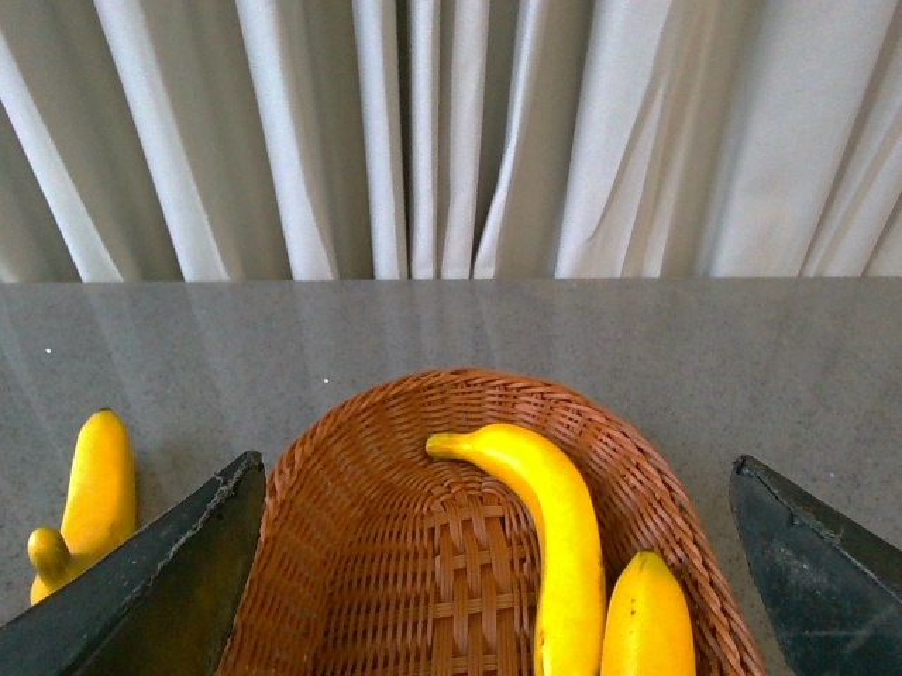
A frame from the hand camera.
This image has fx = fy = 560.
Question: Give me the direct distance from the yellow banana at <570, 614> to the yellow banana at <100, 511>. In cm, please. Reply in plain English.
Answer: About 27.9cm, straight-line.

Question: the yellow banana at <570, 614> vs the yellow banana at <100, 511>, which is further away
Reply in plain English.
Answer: The yellow banana at <100, 511>, by depth.

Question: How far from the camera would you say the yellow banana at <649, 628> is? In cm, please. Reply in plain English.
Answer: About 23.3cm from the camera.

